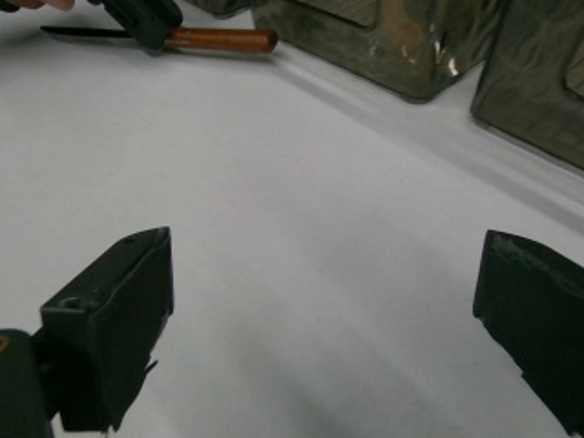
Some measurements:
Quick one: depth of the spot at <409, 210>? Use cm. About 16.9 centimetres.
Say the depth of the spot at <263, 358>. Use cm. About 13.5 centimetres.
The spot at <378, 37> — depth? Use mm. About 206 millimetres.
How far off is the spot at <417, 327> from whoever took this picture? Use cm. About 13.7 centimetres.
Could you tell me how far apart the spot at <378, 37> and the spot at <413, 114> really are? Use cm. About 4.4 centimetres.
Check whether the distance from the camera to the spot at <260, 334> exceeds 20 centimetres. No.
